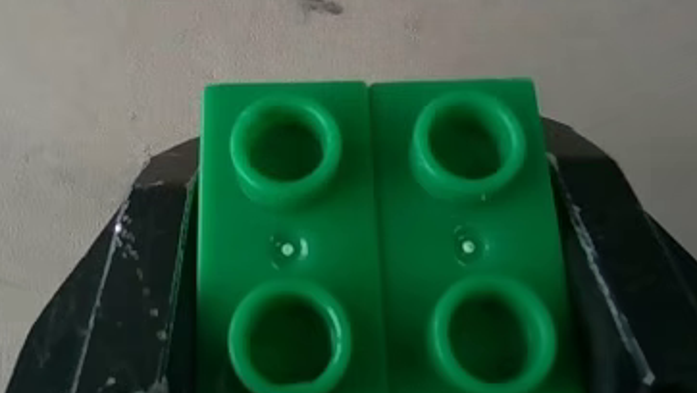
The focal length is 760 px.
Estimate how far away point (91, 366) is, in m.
0.061
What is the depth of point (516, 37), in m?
0.136
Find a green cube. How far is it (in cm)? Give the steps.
Location: (291, 370)
Opposite edges: (196, 268), (377, 264)
Apparent size = √((377 − 196)² + (268 − 264)²) = 181 px
Actual size ≈ 1.6 cm
Depth = focal length × actual size ÷ apparent size = 760 × 1.6 ÷ 181 = 6.7 cm
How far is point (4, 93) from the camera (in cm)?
13.7
